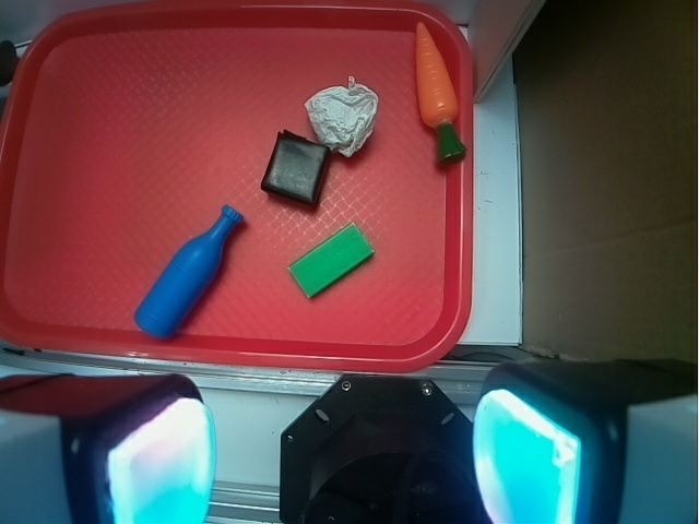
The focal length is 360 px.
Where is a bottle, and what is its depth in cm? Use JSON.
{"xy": [188, 273], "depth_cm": 26.2}
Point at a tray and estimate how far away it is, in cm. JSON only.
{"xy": [109, 98], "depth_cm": 30.4}
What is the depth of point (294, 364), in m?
0.272
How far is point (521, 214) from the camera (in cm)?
28.7
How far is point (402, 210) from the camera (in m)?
0.288
